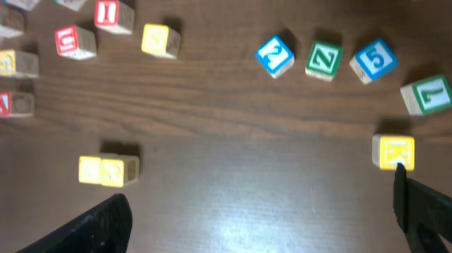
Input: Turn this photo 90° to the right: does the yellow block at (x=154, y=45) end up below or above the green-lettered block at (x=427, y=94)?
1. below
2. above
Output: 2. above
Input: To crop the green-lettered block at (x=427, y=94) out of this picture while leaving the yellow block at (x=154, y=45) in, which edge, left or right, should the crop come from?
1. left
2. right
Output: 2. right
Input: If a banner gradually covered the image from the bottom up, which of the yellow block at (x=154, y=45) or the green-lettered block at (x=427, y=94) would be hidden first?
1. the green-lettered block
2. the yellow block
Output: 1. the green-lettered block
